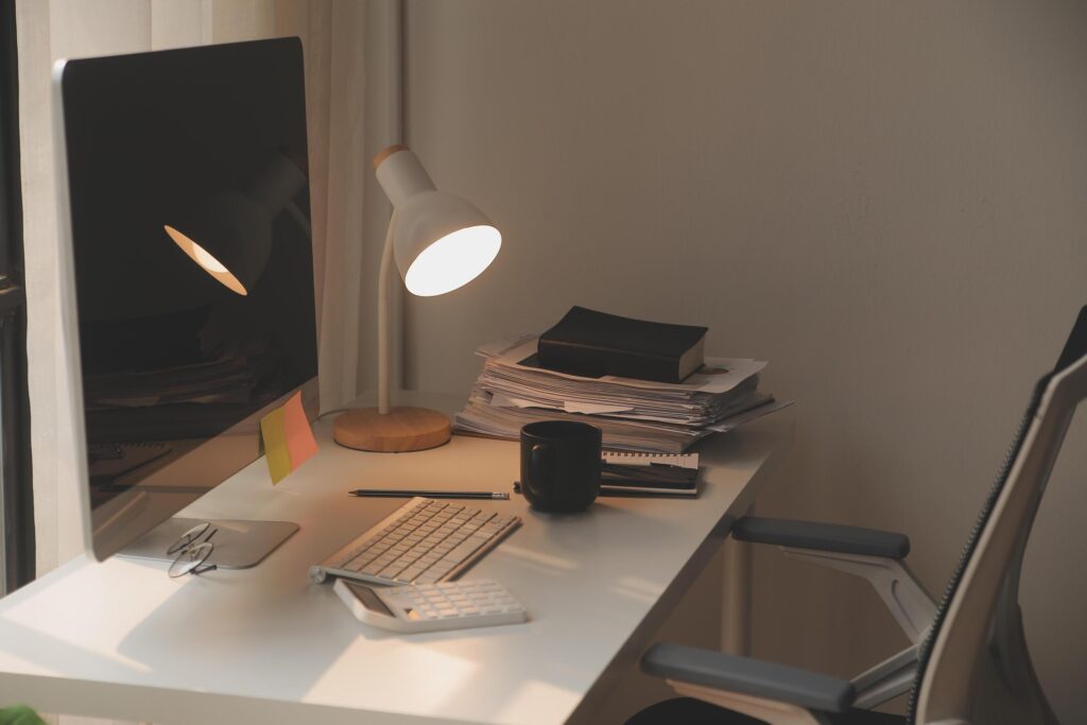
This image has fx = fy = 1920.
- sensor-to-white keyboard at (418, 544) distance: 1.9 metres.
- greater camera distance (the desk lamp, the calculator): The desk lamp.
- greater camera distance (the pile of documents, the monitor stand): The pile of documents.
